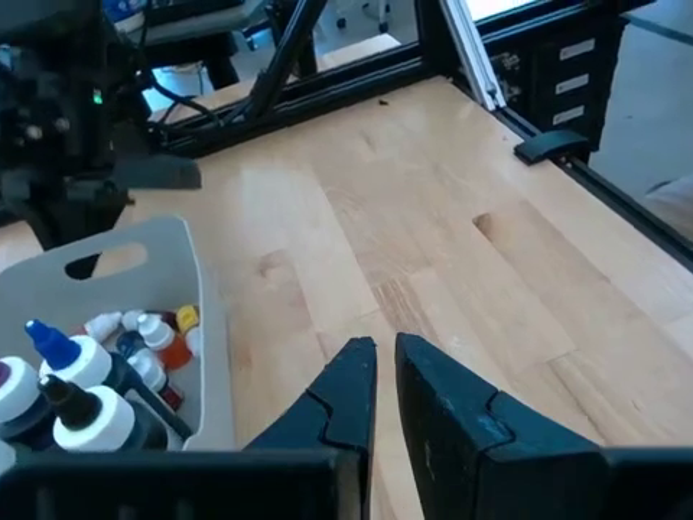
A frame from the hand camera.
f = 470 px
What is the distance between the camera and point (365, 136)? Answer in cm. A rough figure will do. 48 cm
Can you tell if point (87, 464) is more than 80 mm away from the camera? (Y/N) N
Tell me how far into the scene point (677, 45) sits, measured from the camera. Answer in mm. 2027 mm
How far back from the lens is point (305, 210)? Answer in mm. 416 mm
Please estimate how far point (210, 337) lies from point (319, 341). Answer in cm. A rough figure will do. 8 cm
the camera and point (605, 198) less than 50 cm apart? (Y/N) Y
